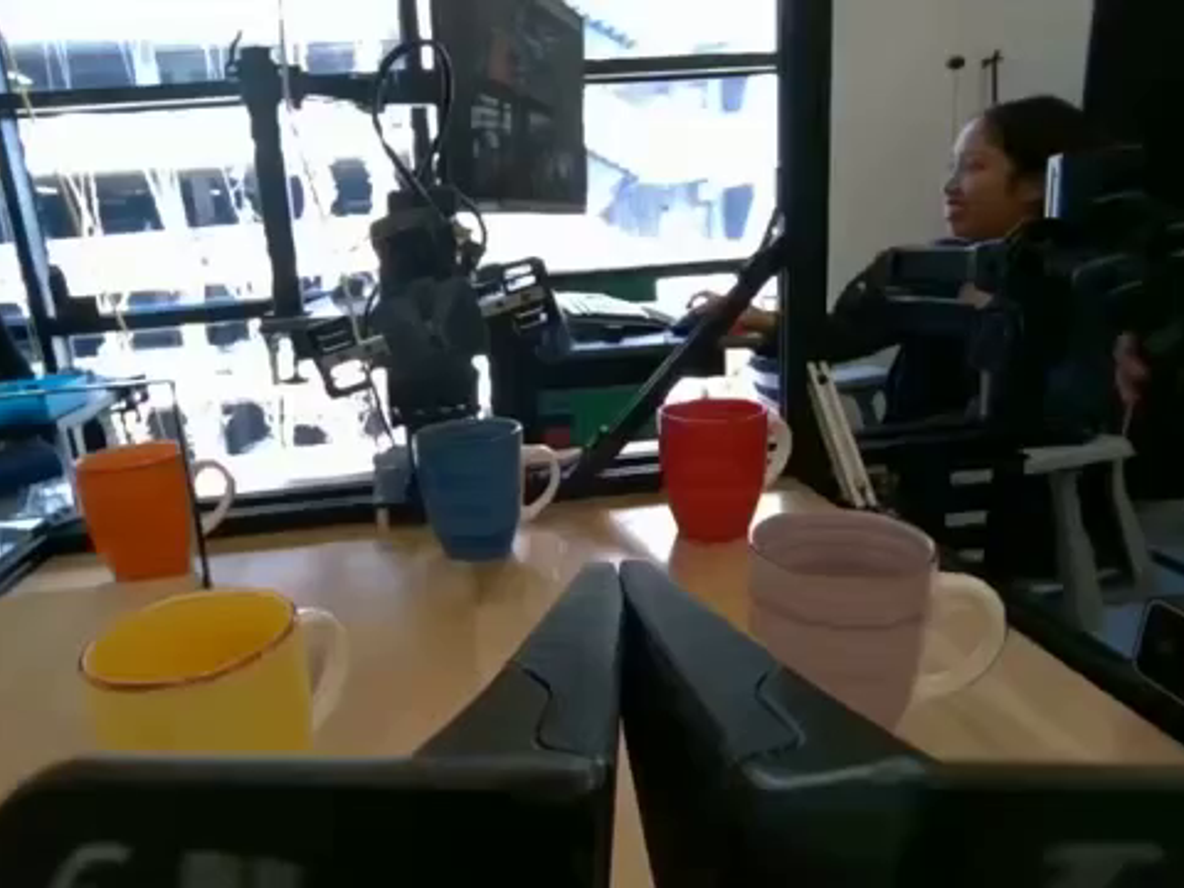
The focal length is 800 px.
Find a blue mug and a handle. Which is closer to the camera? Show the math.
Blue mug: at (472, 455), depth ≈ 62.0 cm
Handle: at (960, 588), depth ≈ 36.5 cm
Depths: 36.5 < 62.0
Closer to the camera: handle
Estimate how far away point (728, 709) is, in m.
0.066
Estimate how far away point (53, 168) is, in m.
3.081
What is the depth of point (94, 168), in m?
3.092
